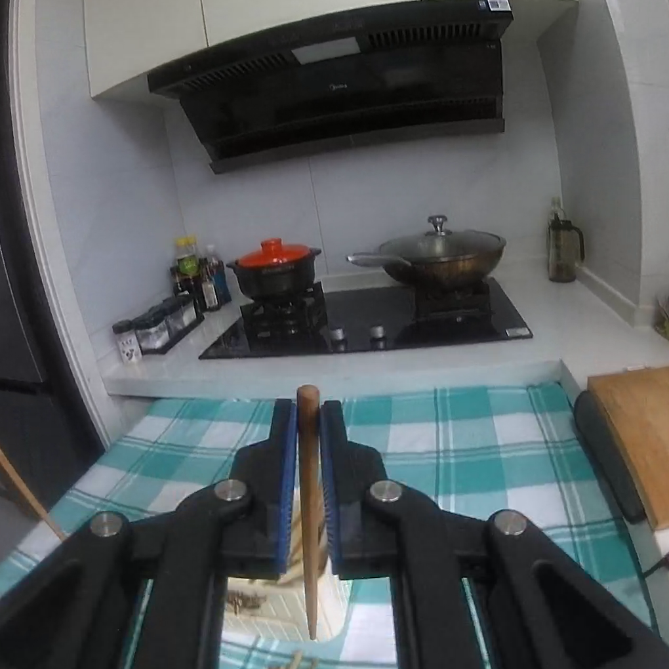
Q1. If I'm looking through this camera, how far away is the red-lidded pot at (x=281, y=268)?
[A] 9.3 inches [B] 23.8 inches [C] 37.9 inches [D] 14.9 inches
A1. C

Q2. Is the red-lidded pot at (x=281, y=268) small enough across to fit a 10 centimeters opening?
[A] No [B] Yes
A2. A

